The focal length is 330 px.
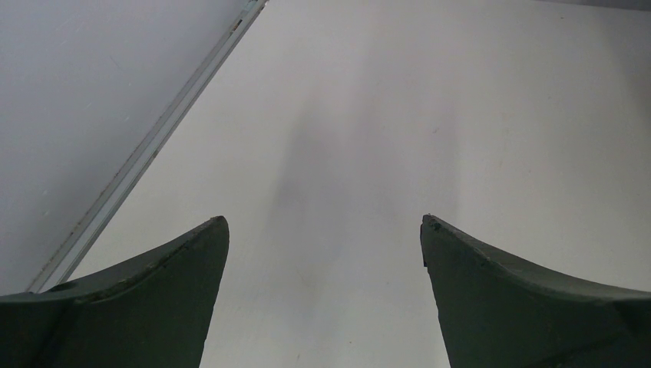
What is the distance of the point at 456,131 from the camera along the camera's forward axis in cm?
29.8

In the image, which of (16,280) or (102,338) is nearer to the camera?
(102,338)

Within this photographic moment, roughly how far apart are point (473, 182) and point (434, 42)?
193 mm

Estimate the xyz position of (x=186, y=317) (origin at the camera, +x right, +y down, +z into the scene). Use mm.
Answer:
(-44, 42, 103)

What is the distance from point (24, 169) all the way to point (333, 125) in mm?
257

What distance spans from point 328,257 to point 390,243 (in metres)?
0.047

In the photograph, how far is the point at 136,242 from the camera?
0.260m

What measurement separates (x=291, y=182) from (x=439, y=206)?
12.1 cm

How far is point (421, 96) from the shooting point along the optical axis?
32.5cm

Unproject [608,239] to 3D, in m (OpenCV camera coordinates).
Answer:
(0.201, 0.039, 0.233)

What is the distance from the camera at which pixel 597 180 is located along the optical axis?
0.856ft

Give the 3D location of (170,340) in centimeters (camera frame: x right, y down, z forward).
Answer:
(-4.4, 4.4, 9.2)

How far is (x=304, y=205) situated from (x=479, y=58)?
0.830 feet

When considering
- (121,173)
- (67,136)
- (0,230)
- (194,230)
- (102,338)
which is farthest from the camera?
(121,173)

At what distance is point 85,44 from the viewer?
0.287 meters

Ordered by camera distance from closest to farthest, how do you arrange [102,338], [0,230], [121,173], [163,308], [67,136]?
1. [102,338]
2. [163,308]
3. [0,230]
4. [67,136]
5. [121,173]

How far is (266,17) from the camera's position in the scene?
43.1 centimetres

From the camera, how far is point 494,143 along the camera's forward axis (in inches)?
11.28

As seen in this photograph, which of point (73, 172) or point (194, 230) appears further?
point (73, 172)

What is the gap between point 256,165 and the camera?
29.2 centimetres

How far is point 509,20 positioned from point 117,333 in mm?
473

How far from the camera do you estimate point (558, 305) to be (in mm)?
64
